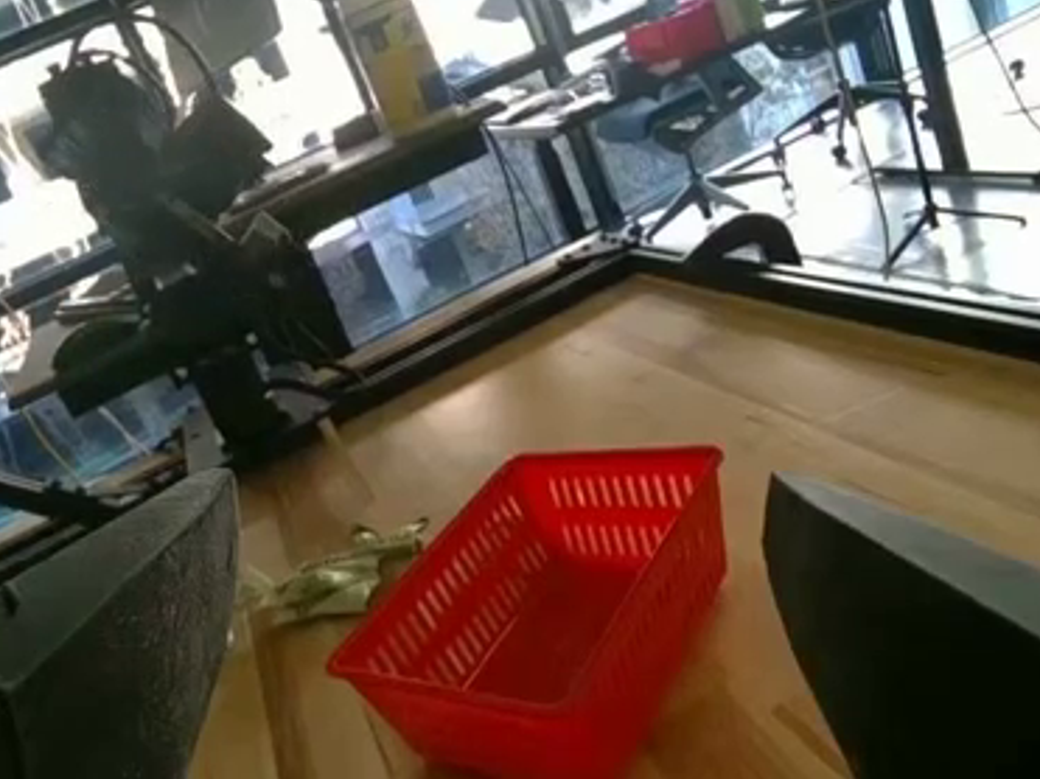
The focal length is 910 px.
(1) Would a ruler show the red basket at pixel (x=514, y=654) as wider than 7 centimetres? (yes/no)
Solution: Yes.
